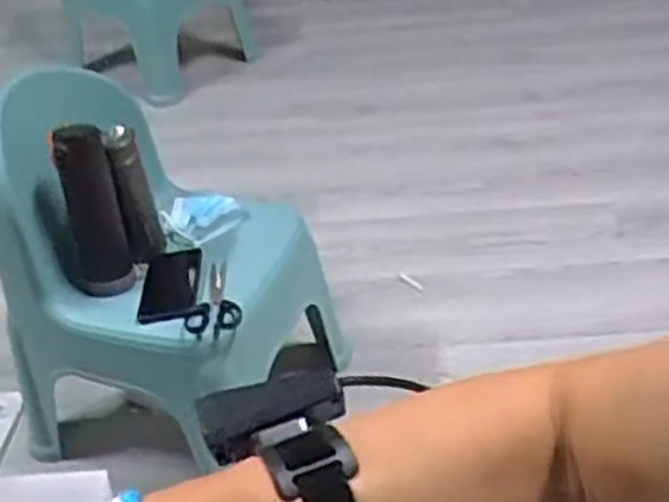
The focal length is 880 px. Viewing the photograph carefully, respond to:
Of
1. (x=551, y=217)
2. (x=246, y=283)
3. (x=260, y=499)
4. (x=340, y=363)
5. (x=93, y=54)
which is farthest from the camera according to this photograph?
(x=93, y=54)

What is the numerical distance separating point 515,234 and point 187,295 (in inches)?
33.55

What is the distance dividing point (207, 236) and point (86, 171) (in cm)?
24.6

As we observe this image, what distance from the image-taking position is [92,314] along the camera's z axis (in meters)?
1.223

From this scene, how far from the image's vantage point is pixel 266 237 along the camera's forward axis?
1389mm

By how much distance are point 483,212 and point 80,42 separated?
1279mm

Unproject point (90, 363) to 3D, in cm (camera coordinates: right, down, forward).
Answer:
(-34.3, 15.8, 124.7)

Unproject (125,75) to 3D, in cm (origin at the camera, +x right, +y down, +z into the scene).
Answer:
(-59.8, -50.1, 252.0)

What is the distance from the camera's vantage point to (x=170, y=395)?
1220 millimetres

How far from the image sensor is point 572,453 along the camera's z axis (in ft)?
1.241

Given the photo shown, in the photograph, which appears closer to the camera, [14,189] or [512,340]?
[14,189]

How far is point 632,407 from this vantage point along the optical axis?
352 mm

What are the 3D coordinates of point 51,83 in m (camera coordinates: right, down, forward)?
(-0.392, -0.231, 1.221)

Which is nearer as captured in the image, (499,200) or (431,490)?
(431,490)

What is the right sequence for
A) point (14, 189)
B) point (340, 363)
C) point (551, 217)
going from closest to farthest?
point (14, 189) < point (340, 363) < point (551, 217)

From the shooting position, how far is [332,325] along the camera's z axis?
1566 mm

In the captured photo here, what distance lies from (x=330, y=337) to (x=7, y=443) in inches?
21.72

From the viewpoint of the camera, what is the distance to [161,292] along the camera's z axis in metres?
1.306

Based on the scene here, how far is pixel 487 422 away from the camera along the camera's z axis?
1.270ft

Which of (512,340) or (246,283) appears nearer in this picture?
(246,283)

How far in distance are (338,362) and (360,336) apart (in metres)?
0.062

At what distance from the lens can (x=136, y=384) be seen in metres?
1.221

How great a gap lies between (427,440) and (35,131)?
959mm
